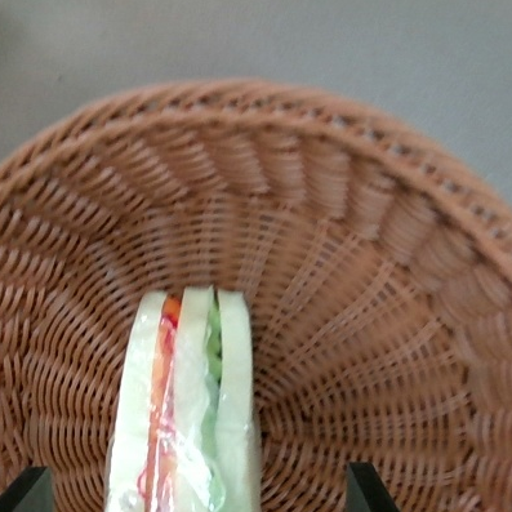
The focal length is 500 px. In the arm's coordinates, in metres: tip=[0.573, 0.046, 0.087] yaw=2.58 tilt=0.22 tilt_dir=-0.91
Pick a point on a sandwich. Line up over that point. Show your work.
Sandwich: at (183, 449)
Spot straight below the gripper: (207, 432)
Error right in the image: about -0.007 m
Error up in the image: about -0.004 m
Image right, in the arm's axes = (cos(yaw), sin(yaw)) = (cos(2.58), sin(2.58)) = (-0.846, 0.533)
Image up, in the arm's axes = (-sin(yaw), cos(yaw)) = (-0.533, -0.846)
Move = error right * image right + error up * image up = -0.007 * (-0.846, 0.533) + (-0.004) * (-0.533, -0.846) = (0.008, 0.000) m
Target = tip + move = (0.573, 0.046) + (0.008, 0.000) = (0.581, 0.046) m
Distance to move = sqrt(0.008^2 + 0.000^2) = 0.008 m
Lined up before moving (within 0.02 m)? 0.008 < 0.02, so yes
